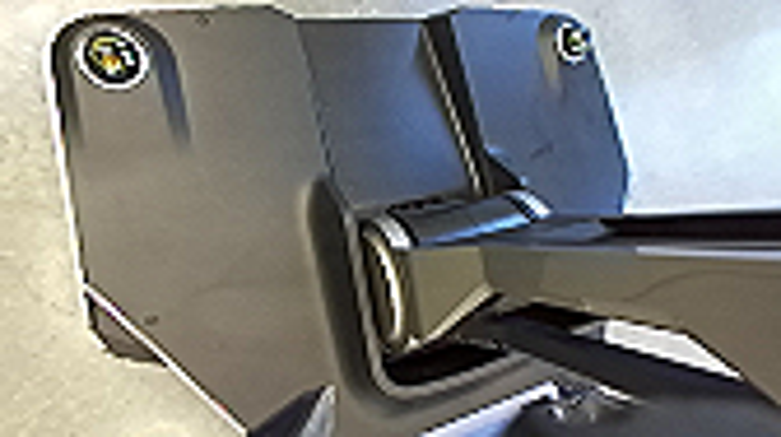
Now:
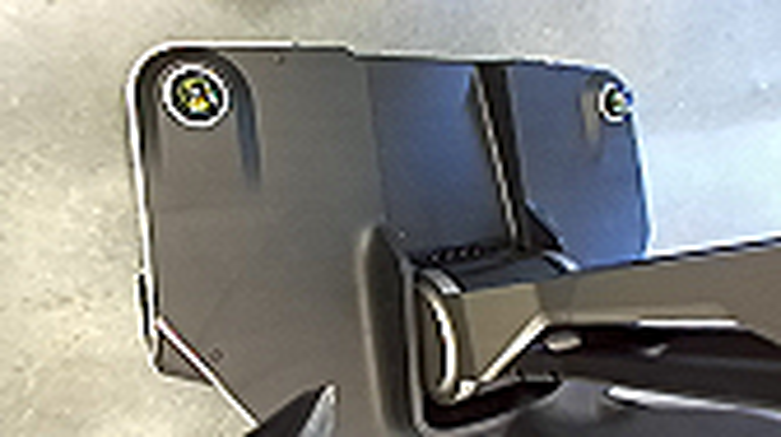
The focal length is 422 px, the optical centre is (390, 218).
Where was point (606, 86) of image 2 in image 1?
[561, 26]
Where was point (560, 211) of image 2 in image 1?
[525, 158]
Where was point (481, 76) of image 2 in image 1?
[430, 34]
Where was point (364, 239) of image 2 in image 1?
[305, 193]
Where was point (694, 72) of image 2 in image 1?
[678, 27]
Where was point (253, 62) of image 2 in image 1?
[174, 24]
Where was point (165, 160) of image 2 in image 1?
[85, 124]
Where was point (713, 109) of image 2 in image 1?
[704, 63]
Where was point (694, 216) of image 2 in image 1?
[699, 175]
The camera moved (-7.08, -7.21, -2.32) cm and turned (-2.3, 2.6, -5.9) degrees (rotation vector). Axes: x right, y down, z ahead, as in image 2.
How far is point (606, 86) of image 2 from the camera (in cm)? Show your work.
Match in image 1: (561, 26)
Lens distortion: small
Without the rotation = (561, 26) rotated by (2.3, -2.6, 5.9) degrees = (562, 27)
Shift in y = 27 - 86 = -59 px
Pixels from centre = 27 - 218 = -191 px
Depth = (focal length * move down - pixels from centre * move ahead) / shift = (422 * (-7.21) - (-191) * (-2.32)) / (-59) = (-3042.62 - 443.12) / (-59) = -3485.74 / (-59) = 59.1 cm
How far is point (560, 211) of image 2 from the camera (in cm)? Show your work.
Match in image 1: (525, 158)
Lens distortion: small
Without the rotation = (525, 158) rotated by (2.3, -2.6, 5.9) degrees = (511, 155)
Shift in y = 155 - 211 = -56 px
Pixels from centre = 155 - 218 = -63 px
Depth = (focal length * move down - pixels from centre * move ahead) / shift = (422 * (-7.21) - (-63) * (-2.32)) / (-56) = (-3042.62 - 146.16) / (-56) = -3188.78 / (-56) = 56.9 cm
